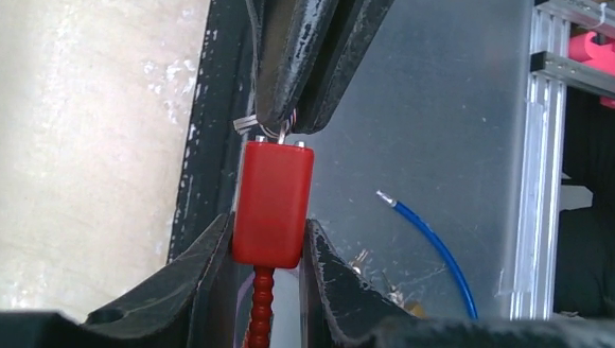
(1) camera distance: pixel (120, 37) less than pixel (459, 98)?
Solution: yep
(2) camera distance: pixel (610, 305) less than pixel (41, 129)?
Solution: nope
(3) camera distance: pixel (541, 228) less than pixel (322, 16)?
Solution: nope
(4) What's the camera's distance to pixel (176, 117), in cm? Leave out the unit.
Solution: 49.3
(5) Pixel (610, 305) to pixel (541, 228), how far, in cm? Leave out the unit.
Solution: 20.2
